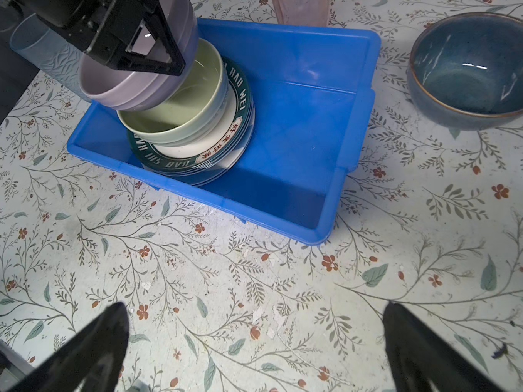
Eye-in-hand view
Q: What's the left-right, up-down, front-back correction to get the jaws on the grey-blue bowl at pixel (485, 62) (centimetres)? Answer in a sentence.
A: My fingers reach the grey-blue bowl at pixel (485, 62) once I move 29.9 centimetres right, 5.3 centimetres up and 29.2 centimetres forward.
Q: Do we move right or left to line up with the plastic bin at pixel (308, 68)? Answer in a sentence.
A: To grasp the plastic bin at pixel (308, 68), the jaws have to slide right.
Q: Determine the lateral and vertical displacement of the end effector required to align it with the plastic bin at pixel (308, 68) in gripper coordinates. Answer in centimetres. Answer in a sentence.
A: The sideways and vertical offset from the gripper's axis to the plastic bin at pixel (308, 68) is 7.8 centimetres right and 4.0 centimetres up.
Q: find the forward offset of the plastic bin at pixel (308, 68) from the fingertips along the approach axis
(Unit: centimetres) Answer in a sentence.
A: The forward distance from the fingertips along the tool axis to the plastic bin at pixel (308, 68) is 33.7 centimetres.
